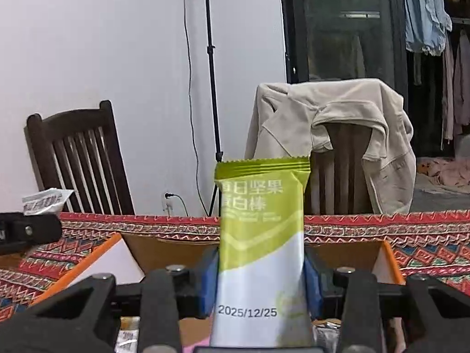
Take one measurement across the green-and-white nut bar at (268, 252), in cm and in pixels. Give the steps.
Physical size ≈ 3.3 cm
Endpoints: (219, 253), (303, 252)
Apparent size = √((303 - 219)² + (253 - 252)²) = 84 px
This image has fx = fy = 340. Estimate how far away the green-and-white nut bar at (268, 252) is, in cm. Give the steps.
Depth = focal length × physical size / apparent size = 340 × 3.3 / 84 = 13.4 cm
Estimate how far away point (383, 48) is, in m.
1.788
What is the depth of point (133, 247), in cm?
41.0
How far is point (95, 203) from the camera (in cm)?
100.5
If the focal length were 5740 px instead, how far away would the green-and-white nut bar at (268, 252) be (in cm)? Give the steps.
Depth = focal length × physical size / apparent size = 5740 × 3.3 / 84 = 225.5 cm
